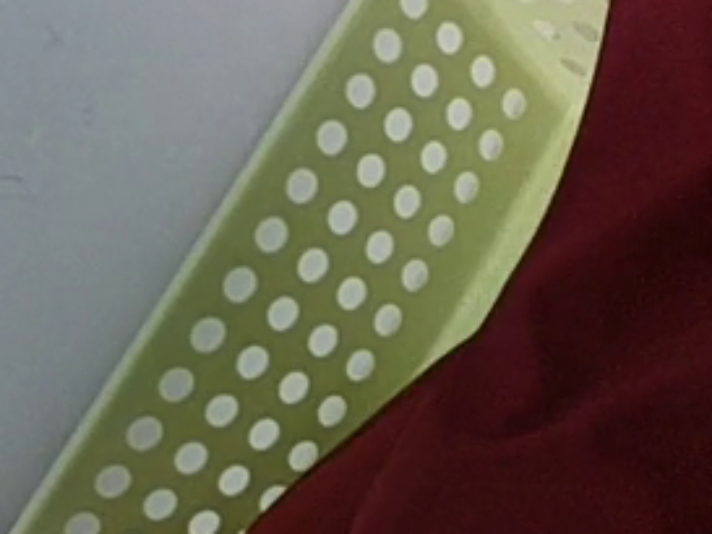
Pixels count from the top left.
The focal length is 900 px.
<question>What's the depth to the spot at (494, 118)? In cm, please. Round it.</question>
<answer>25</answer>
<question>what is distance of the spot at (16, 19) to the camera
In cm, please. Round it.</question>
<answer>34</answer>
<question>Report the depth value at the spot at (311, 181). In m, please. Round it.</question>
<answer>0.22</answer>
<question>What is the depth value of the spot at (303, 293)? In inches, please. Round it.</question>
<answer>9</answer>
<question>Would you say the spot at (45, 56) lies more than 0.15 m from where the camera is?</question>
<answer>yep</answer>
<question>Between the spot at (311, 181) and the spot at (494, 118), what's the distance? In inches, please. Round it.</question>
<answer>2</answer>
